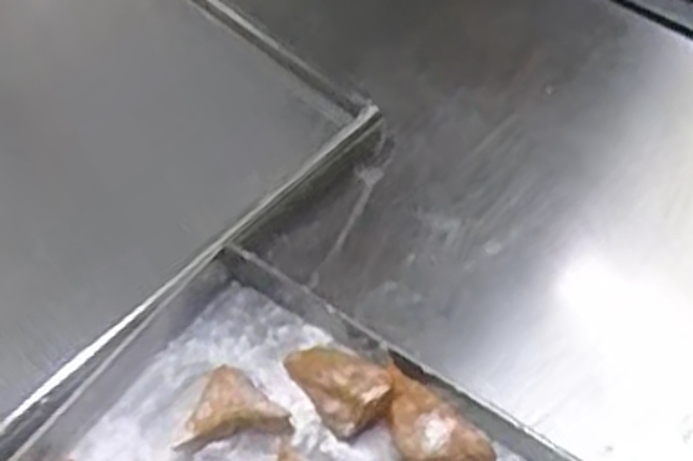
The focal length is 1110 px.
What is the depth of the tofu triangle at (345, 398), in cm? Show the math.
Edges: (301, 349), (363, 432)
Actual size ≈ 6.3 cm
Apparent size = √((363 − 301)² + (432 − 349)²) = 104 px
Distance = focal length × actual size / apparent size = 1110 × 6.3 / 104 = 67.2 cm
